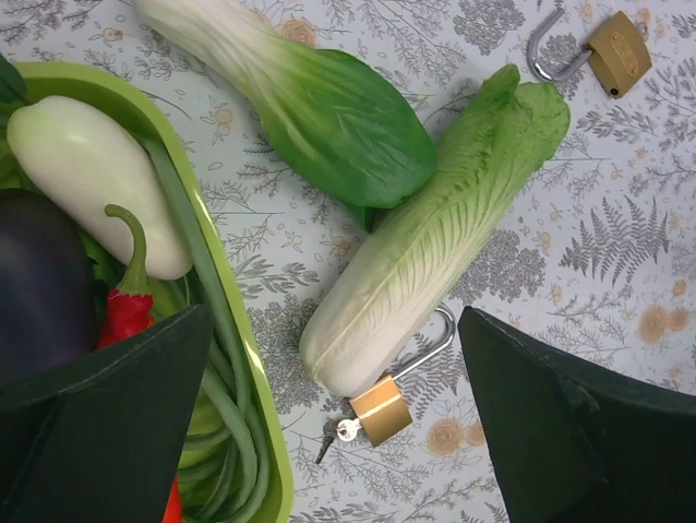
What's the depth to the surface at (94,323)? 9.7 inches.
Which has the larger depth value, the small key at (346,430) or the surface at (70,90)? The small key at (346,430).
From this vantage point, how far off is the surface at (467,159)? 12.9 inches.
